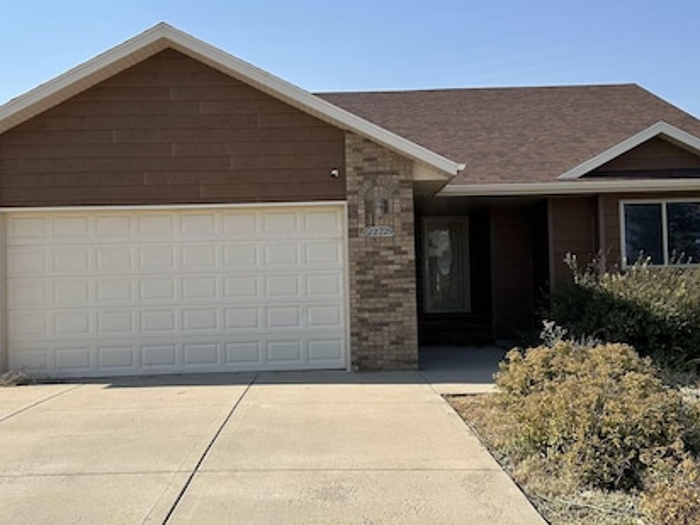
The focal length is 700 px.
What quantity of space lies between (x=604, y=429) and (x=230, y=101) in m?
7.55

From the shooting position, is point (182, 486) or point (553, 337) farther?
point (553, 337)

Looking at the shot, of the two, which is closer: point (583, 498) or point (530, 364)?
point (583, 498)

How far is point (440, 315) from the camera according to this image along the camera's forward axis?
15277 mm

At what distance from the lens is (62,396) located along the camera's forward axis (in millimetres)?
8941

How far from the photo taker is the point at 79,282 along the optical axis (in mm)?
10646

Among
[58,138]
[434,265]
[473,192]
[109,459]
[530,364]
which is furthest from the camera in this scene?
[434,265]

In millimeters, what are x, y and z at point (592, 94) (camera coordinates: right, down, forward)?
(5894, -4087, 17115)

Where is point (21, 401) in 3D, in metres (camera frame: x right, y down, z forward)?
(-4.05, 1.72, 8.64)

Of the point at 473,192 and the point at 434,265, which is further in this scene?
the point at 434,265

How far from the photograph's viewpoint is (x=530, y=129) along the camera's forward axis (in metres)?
15.3

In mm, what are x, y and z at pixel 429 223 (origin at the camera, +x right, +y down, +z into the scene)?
(1759, -864, 15589)

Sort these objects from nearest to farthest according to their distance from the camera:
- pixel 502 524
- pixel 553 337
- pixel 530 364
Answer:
pixel 502 524
pixel 530 364
pixel 553 337

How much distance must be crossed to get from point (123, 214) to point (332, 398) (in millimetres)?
4607

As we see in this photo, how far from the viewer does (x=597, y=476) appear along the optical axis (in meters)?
4.98

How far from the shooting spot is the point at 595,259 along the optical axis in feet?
41.8

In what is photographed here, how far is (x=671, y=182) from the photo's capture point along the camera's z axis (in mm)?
12343

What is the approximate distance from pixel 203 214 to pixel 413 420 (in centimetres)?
523

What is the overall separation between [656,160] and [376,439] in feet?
29.6

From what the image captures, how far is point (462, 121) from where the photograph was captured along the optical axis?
16016 mm

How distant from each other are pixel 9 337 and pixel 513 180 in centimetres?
876

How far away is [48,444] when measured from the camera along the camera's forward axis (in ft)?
20.7

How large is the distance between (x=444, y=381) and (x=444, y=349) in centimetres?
455
